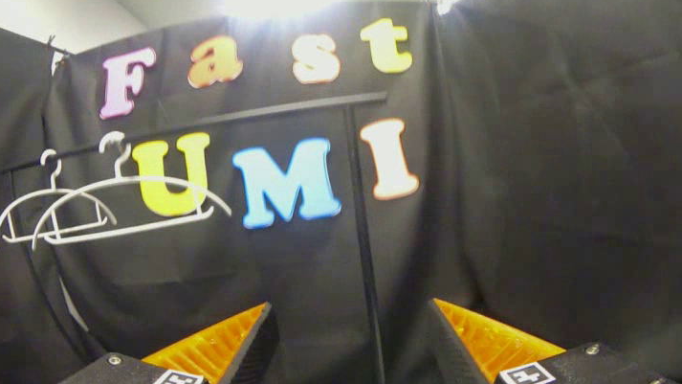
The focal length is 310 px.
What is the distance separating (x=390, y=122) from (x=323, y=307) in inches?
30.32

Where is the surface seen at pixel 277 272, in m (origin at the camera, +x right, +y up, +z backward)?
(-0.211, -0.307, -0.978)

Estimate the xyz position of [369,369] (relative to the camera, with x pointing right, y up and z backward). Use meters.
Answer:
(0.099, -0.748, -0.956)

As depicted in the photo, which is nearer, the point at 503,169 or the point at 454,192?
the point at 503,169

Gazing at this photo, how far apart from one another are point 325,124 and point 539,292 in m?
0.895

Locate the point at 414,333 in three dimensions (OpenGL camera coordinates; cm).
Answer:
(26.5, -60.0, -100.1)

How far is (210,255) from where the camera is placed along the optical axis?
37.37 inches

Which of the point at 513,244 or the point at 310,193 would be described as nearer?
the point at 513,244

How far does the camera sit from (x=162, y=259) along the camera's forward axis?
90.7cm

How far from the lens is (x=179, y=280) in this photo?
2.979 feet

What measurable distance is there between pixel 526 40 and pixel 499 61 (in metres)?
0.135

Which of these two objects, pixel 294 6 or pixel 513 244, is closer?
pixel 513 244

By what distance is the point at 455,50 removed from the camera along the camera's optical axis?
98.7 centimetres

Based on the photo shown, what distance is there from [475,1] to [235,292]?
142.2 cm

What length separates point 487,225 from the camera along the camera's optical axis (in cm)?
85.4

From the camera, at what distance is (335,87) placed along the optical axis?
105.4cm

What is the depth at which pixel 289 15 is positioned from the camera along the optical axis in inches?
41.88

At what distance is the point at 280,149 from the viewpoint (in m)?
1.033

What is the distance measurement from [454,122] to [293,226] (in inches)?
27.54

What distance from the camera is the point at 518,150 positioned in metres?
0.716

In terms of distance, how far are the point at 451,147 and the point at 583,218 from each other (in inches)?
23.19
